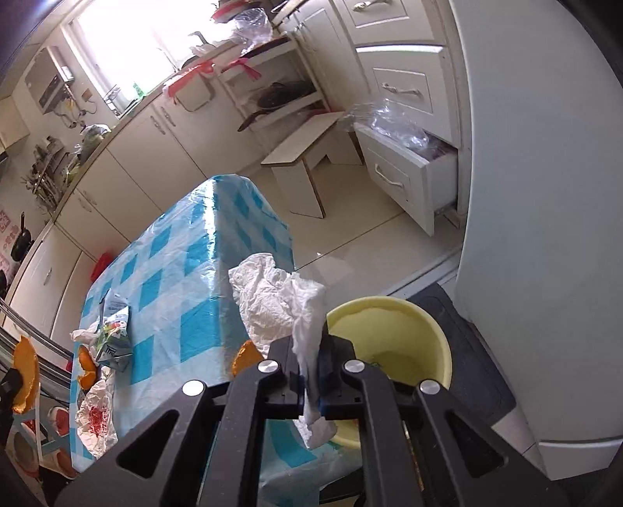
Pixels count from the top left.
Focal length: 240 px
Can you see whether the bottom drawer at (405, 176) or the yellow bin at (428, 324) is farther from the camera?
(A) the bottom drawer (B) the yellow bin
(A)
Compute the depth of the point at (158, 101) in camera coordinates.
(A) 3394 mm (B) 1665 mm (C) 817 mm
(C)
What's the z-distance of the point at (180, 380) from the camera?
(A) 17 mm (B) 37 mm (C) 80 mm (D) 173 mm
(D)
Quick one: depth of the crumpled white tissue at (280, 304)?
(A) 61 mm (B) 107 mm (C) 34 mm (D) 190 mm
(B)
